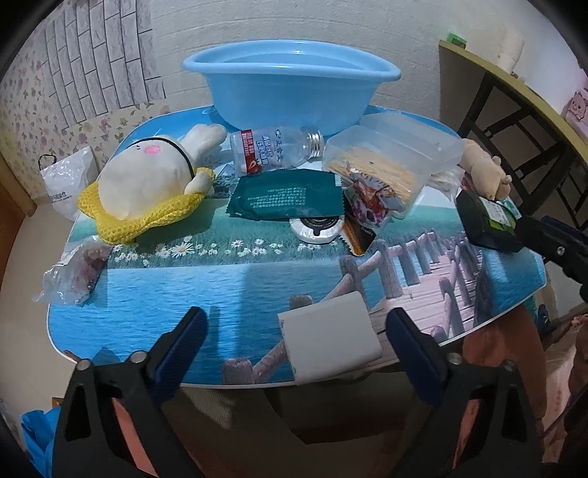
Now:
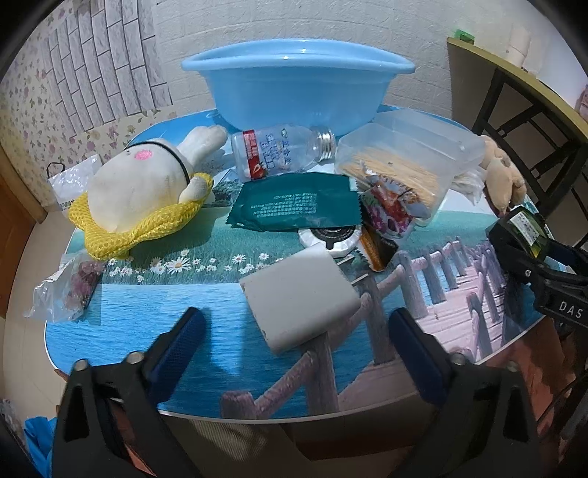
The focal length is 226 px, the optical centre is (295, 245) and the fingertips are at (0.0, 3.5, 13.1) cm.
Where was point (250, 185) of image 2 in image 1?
[246, 179]
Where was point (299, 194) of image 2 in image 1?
[291, 188]
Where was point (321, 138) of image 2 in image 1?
[310, 138]
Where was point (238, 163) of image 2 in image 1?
[236, 159]
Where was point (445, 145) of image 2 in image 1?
[424, 146]
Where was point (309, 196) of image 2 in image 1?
[299, 190]
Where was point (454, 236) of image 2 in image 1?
[429, 228]
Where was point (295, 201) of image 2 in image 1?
[287, 194]
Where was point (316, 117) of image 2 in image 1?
[306, 118]
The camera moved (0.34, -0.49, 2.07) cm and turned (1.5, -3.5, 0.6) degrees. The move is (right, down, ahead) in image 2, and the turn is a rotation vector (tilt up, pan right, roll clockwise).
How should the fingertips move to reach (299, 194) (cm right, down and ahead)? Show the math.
Match in image 1: (291, 188)
Lens distortion: small
With the camera's turn undone = (291, 188) rotated by (-1.5, 3.5, -0.6) degrees = (304, 194)
Shift in x = 304 - 299 = 5 px, too small to triangulate
Estimated depth ~ 13.9 cm
Right of the camera = (x - centre x) * depth / focal length = (299 - 295) * 13.9 / 226 = 0.2 cm
Down from the camera = (y - centre y) * depth / focal length = (194 - 245) * 13.9 / 226 = -3.1 cm
From the fingertips = (right, down, depth) - fingertips = (0.2, -3.1, 13.9) - (0.0, 3.5, 13.1) = (0.2, -6.6, 0.8) cm
Between the fingers? no
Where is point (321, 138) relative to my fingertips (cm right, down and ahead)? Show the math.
Match in image 1: (310, 138)
Lens distortion: small
With the camera's turn undone = (310, 138) rotated by (-1.5, 3.5, -0.6) degrees = (323, 144)
Shift in y = 144 - 138 = 6 px, too small to triangulate
Estimated depth ~ 16.0 cm
Right of the camera ~ 2.0 cm
Down from the camera ~ -8.2 cm
From the fingertips = (right, down, depth) - fingertips = (2.0, -8.2, 16.0) - (0.0, 3.5, 13.1) = (2.0, -11.7, 2.9) cm
Between the fingers? no
